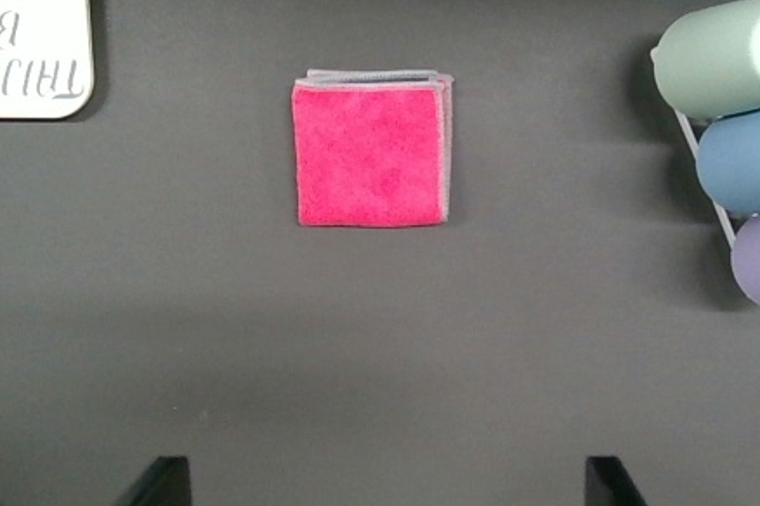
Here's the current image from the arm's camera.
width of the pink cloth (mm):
122
